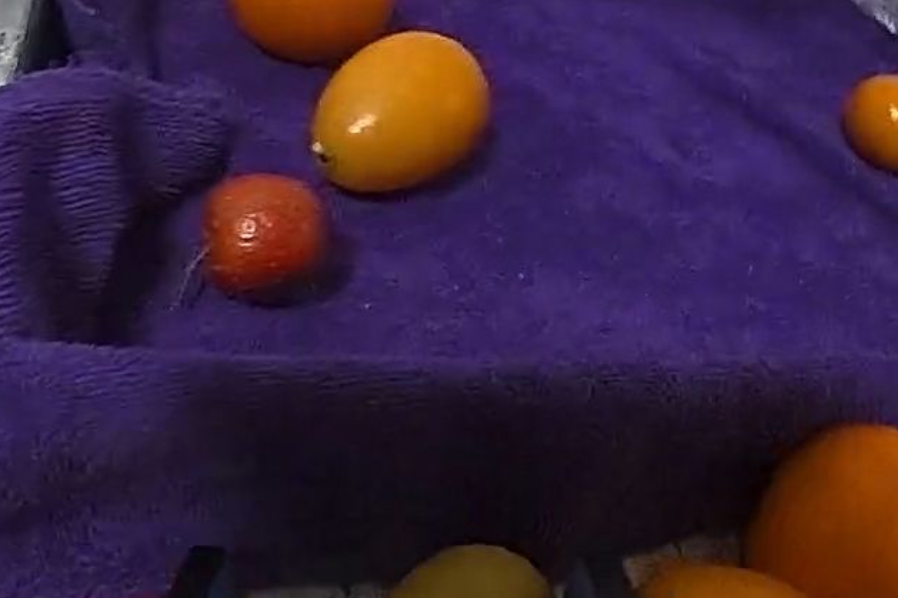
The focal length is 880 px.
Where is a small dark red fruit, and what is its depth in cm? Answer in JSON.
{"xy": [261, 224], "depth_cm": 14.5}
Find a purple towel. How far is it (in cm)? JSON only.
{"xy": [79, 430], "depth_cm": 10.3}
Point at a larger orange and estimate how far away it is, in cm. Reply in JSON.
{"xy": [857, 520], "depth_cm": 12.3}
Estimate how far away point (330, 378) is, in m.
0.111
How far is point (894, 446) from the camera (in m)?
0.130
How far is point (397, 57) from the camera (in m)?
0.174
